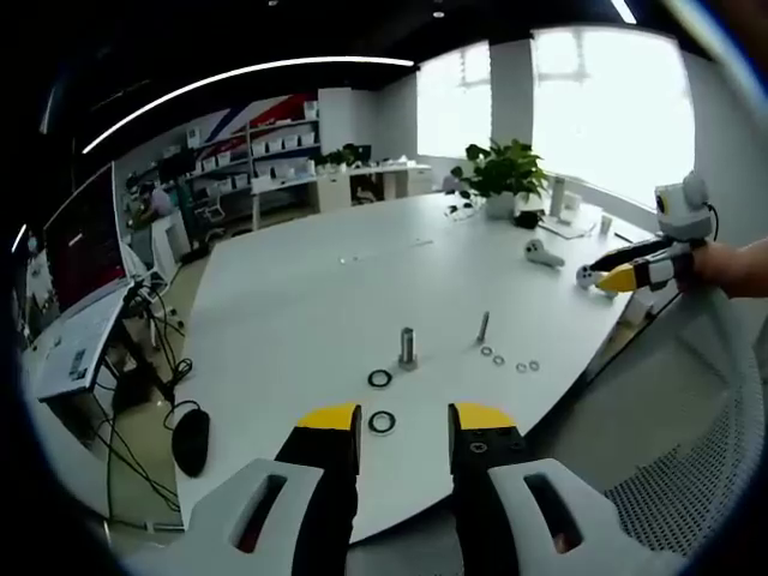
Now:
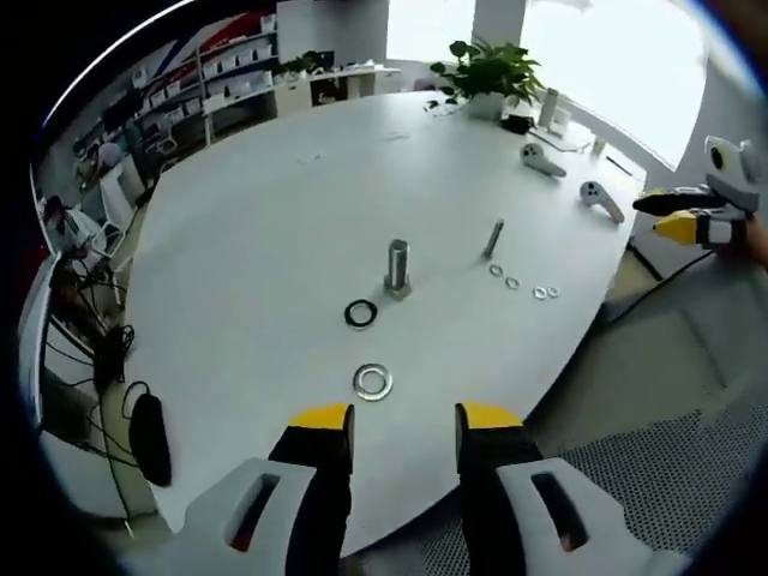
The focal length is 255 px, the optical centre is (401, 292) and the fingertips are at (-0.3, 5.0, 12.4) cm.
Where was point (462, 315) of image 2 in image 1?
[455, 383]
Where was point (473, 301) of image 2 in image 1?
[465, 374]
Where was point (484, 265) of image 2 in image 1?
[477, 347]
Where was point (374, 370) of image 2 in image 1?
[384, 416]
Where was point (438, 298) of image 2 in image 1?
[440, 371]
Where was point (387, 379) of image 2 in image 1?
[394, 422]
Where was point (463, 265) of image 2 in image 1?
[461, 348]
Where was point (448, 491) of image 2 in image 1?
[443, 496]
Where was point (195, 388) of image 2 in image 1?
[243, 413]
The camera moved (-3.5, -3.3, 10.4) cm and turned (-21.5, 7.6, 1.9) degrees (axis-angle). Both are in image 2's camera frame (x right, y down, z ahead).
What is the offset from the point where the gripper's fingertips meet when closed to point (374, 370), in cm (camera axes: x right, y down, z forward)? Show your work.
In image 1: (384, 416)
Lens distortion: too large to triangulate
Depth ~ 23.2 cm
Right of the camera ~ -2.6 cm
Down from the camera ~ 7.4 cm
Offset = (right, down, depth) - fingertips = (-2.6, 7.4, 23.2) - (-0.3, 5.0, 12.4) = (-2.3, 2.4, 10.8) cm
Is that point where the fingertips would close? no
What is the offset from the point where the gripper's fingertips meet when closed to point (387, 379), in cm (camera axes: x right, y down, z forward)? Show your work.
In image 1: (394, 422)
Lens distortion: too large to triangulate
Depth ~ 22.7 cm
Right of the camera ~ -1.4 cm
Down from the camera ~ 8.1 cm
Offset = (right, down, depth) - fingertips = (-1.4, 8.1, 22.7) - (-0.3, 5.0, 12.4) = (-1.1, 3.1, 10.3) cm
Is that point where the fingertips would close? no
